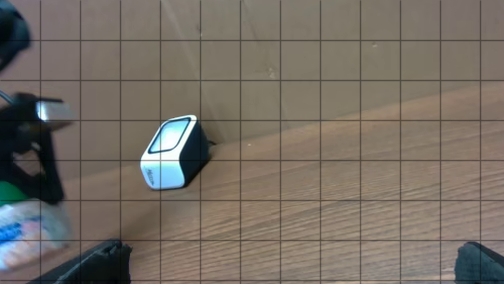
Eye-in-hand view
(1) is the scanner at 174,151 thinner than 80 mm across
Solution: Nope.
